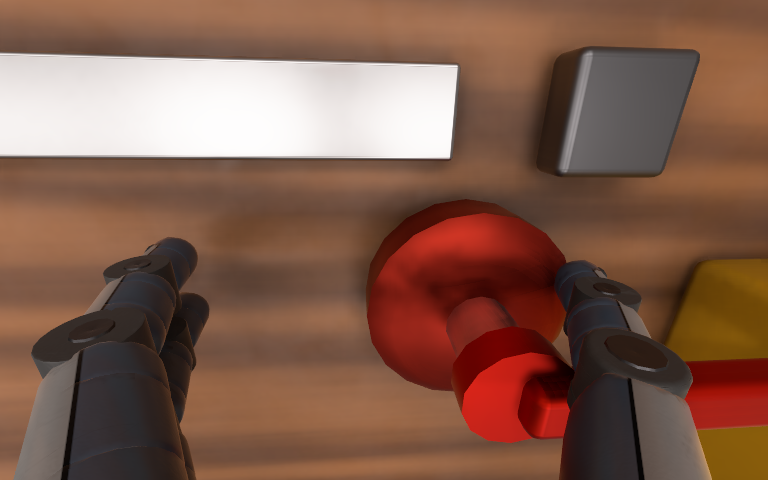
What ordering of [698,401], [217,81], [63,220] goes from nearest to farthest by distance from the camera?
[698,401]
[217,81]
[63,220]

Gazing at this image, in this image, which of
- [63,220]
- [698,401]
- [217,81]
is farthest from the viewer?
[63,220]

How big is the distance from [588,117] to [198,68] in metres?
0.137

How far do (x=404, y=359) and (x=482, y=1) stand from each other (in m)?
0.141

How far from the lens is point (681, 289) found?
17.1 cm

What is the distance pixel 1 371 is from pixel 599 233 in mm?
299

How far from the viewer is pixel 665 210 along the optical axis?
0.502 ft

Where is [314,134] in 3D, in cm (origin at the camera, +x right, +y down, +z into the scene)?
(-2.6, -3.9, 12.0)

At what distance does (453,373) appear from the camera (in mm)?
105

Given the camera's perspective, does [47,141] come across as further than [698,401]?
Yes

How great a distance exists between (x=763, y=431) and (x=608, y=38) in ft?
0.571

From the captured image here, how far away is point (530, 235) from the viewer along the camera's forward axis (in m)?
0.125

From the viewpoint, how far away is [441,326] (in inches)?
5.17

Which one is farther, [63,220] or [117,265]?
[63,220]

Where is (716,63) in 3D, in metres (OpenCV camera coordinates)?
(0.135, -0.072, 0.131)

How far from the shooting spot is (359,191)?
13.9cm

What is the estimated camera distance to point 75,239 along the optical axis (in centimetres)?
13.8

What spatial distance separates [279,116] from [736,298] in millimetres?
210

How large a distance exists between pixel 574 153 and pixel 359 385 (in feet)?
0.500

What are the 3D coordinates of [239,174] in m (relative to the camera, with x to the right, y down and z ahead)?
(-0.060, -0.027, 0.133)

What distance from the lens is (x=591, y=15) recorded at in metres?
0.121

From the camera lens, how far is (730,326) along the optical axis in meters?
0.147
